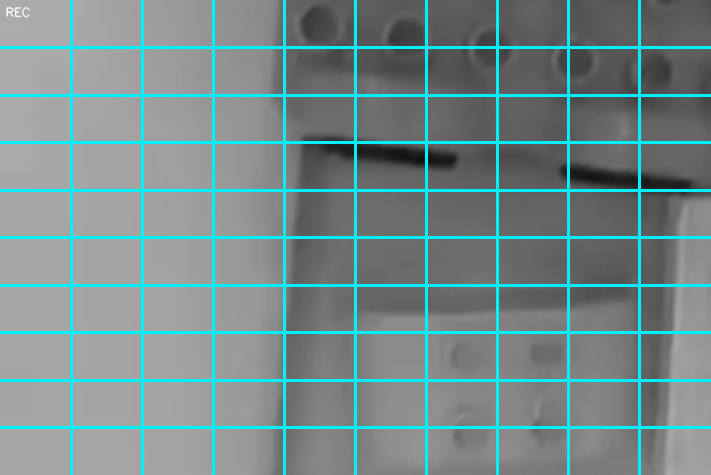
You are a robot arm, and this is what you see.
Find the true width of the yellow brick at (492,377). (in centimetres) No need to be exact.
Something like 3 cm.
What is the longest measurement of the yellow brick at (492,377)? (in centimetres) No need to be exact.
It comes to about 6 cm.
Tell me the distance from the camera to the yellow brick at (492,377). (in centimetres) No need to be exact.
Approximately 24 cm.
